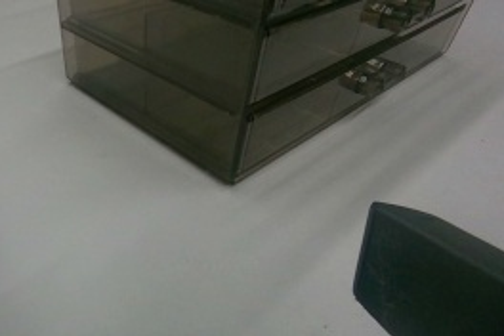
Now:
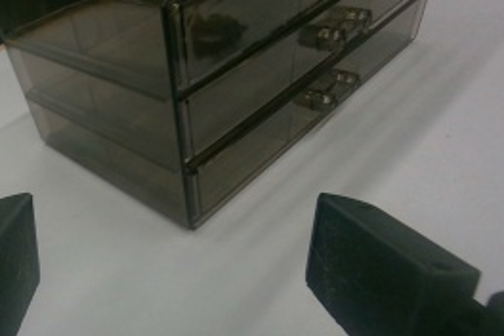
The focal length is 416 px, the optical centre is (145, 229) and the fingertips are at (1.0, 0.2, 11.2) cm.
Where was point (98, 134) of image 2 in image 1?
[145, 70]
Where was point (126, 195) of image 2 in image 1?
[157, 146]
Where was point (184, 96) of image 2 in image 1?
[269, 25]
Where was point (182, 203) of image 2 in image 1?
[229, 152]
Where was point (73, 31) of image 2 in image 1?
out of view
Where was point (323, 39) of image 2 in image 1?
[386, 16]
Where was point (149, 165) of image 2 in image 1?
[202, 106]
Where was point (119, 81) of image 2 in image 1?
[196, 3]
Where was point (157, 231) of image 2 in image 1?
[191, 183]
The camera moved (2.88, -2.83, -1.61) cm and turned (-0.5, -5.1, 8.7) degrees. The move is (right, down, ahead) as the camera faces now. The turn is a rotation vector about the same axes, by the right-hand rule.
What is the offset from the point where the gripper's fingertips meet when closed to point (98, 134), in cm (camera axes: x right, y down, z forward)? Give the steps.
Match in image 1: (145, 70)
Lens distortion: small
Corrected for the turn = (145, 70) rotated by (0.5, 5.1, -8.7) degrees = (158, 65)
Shift in y = 65 - 134 = -69 px
Pixels from centre = 65 - 229 = -164 px
Depth = (focal length * move down - pixels from centre * move ahead) / shift = (416 * (-2.83) - (-164) * (-1.61)) / (-69) = (-1177.28 - 264.04) / (-69) = -1441.32 / (-69) = 20.9 cm
Right of the camera = (x - centre x) * depth / focal length = (98 - 145) * 20.9 / 416 = -2.4 cm
Down from the camera = (y - centre y) * depth / focal length = (134 - 229) * 20.9 / 416 = -4.8 cm
From the fingertips = (right, down, depth) - fingertips = (-2.4, -4.8, 20.9) - (1.0, 0.2, 11.2) = (-3.4, -5.0, 9.7) cm
If I closed now, would that point be between the fingertips? no
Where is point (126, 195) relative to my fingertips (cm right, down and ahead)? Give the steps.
Match in image 1: (157, 146)
Lens distortion: small
Corrected for the turn = (157, 146) rotated by (0.5, 5.1, -8.7) degrees = (181, 138)
Shift in y = 138 - 195 = -57 px
Pixels from centre = 138 - 229 = -91 px
Depth = (focal length * move down - pixels from centre * move ahead) / shift = (416 * (-2.83) - (-91) * (-1.61)) / (-57) = (-1177.28 - 146.51) / (-57) = -1323.79 / (-57) = 23.2 cm
Right of the camera = (x - centre x) * depth / focal length = (126 - 145) * 23.2 / 416 = -1.1 cm
Down from the camera = (y - centre y) * depth / focal length = (195 - 229) * 23.2 / 416 = -1.9 cm
From the fingertips = (right, down, depth) - fingertips = (-1.1, -1.9, 23.2) - (1.0, 0.2, 11.2) = (-2.1, -2.1, 12.0) cm
If I closed now, would that point be between the fingertips? no
